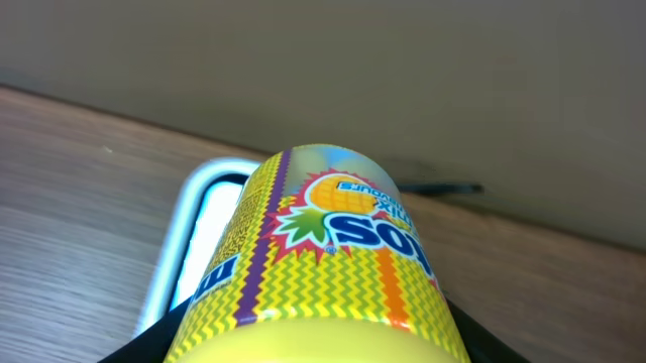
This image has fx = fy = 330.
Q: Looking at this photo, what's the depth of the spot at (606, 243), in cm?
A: Approximately 27.0 cm.
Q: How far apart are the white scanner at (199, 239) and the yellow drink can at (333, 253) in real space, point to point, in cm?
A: Approximately 10.9 cm.
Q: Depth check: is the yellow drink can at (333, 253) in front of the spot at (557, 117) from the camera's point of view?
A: Yes.
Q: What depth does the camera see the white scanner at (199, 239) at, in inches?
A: Approximately 6.0 in.
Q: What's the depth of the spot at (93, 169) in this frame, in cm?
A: Approximately 25.8 cm.
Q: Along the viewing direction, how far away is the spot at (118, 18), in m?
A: Approximately 0.218 m.
